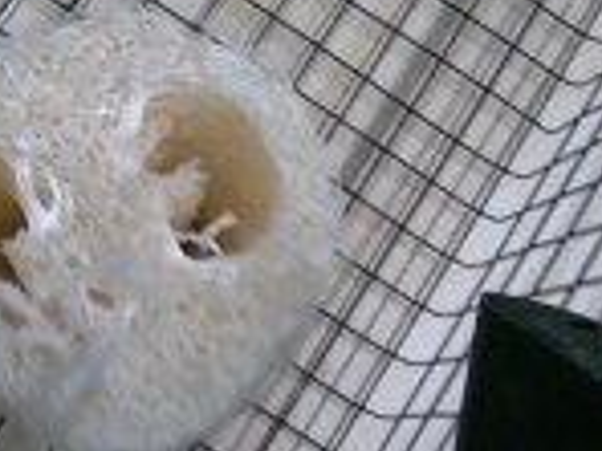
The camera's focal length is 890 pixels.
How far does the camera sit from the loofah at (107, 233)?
11.1 cm
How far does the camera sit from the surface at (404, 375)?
20.8 cm
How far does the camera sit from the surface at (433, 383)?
21.0 cm
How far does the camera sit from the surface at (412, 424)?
20.6 cm
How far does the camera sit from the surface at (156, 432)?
10.4 cm
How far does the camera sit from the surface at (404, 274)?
21.3 cm
